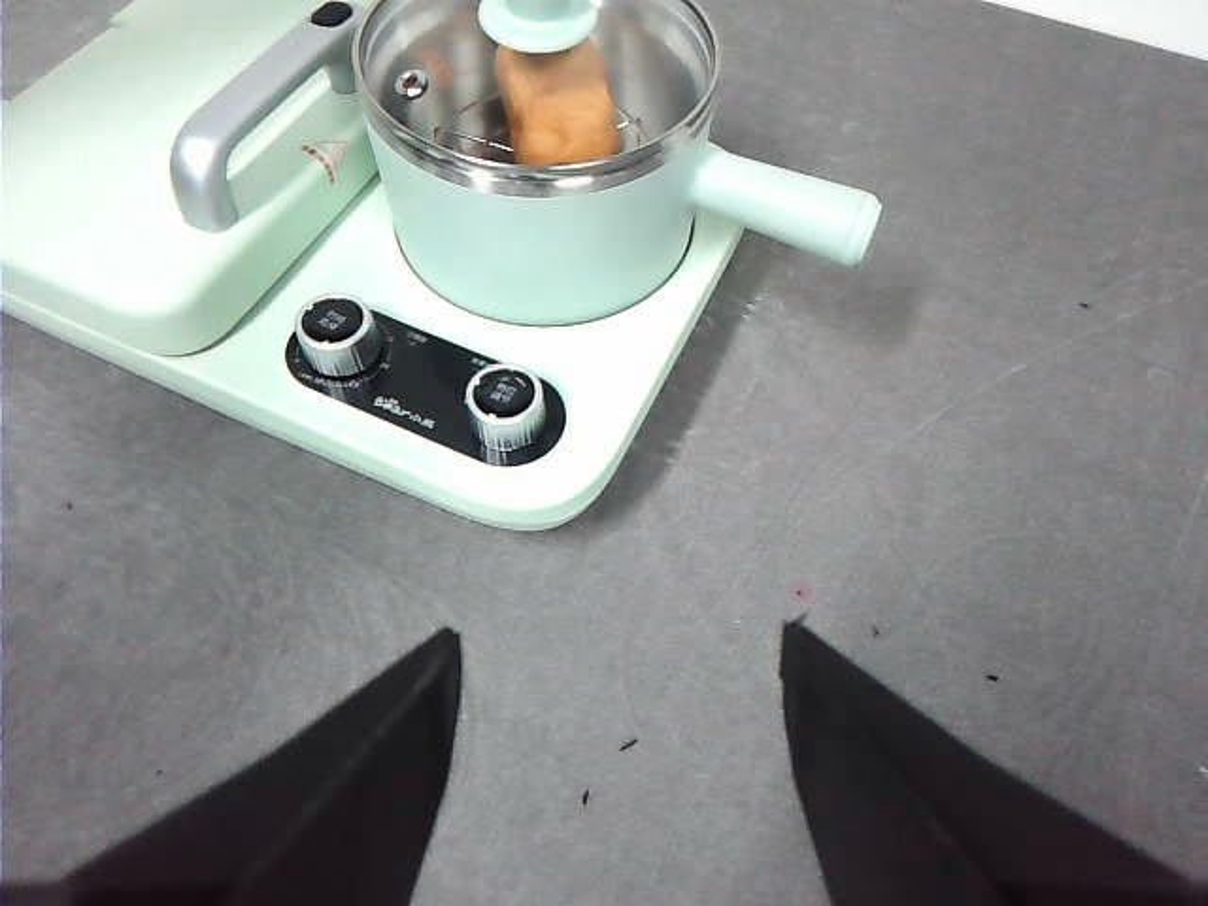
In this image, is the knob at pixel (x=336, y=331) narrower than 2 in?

yes

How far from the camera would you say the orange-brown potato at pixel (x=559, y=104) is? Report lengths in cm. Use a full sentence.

The orange-brown potato at pixel (x=559, y=104) lies at roughly 36.4 cm from the camera.

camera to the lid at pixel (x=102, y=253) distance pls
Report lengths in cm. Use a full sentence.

The distance from the camera to the lid at pixel (x=102, y=253) is 37.1 cm.

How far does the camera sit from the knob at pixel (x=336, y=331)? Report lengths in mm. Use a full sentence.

Relative to the camera, the knob at pixel (x=336, y=331) sits at a depth of 370 mm.

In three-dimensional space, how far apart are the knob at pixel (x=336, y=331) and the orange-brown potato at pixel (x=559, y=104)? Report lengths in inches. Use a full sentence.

The 3D distance between the knob at pixel (x=336, y=331) and the orange-brown potato at pixel (x=559, y=104) comes to 5.4 in.

